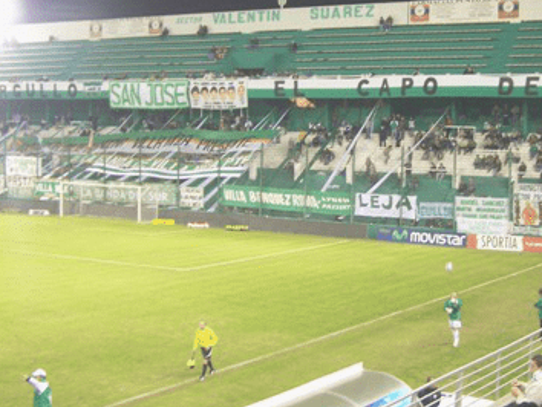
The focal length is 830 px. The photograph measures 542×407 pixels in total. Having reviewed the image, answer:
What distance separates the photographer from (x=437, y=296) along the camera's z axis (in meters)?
29.2

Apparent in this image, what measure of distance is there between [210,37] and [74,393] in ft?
187

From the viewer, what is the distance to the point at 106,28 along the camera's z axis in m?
78.4

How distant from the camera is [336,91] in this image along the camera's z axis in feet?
189

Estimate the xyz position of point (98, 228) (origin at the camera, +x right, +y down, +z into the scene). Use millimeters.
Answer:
(-9994, 1440, 49251)

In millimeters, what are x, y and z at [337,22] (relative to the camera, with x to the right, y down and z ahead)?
(5352, -14601, 66170)

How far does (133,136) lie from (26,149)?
1047cm

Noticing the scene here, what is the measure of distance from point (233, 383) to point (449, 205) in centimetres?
2708

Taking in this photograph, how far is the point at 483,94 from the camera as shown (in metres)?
52.5

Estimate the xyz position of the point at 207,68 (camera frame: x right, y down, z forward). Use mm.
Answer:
(-5234, -11177, 68513)

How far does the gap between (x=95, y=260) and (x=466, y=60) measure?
106 ft

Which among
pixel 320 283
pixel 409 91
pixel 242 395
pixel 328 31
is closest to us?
pixel 242 395

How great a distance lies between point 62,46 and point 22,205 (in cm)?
2544

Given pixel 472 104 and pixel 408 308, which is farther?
pixel 472 104

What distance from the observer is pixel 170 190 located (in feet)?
178

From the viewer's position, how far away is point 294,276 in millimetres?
33484

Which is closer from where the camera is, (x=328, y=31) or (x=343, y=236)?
(x=343, y=236)

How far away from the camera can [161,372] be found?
64.4 ft

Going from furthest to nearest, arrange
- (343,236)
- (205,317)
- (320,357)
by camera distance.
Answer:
(343,236) > (205,317) > (320,357)

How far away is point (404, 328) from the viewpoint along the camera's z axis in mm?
24090

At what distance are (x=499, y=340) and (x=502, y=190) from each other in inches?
886

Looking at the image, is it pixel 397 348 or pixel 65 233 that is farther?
pixel 65 233

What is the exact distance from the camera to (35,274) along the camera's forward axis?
3326 cm
